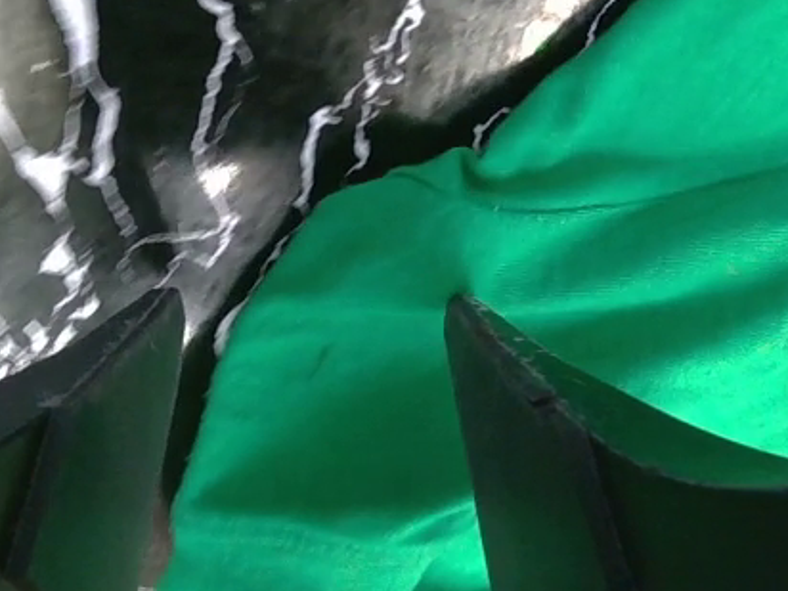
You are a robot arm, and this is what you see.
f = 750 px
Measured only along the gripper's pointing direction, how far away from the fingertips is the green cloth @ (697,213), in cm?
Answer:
2.0 centimeters
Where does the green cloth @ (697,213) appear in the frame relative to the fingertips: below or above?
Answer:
Above
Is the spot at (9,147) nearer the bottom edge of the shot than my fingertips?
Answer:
No
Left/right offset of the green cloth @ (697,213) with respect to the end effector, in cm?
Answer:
Right: 8.1 centimeters
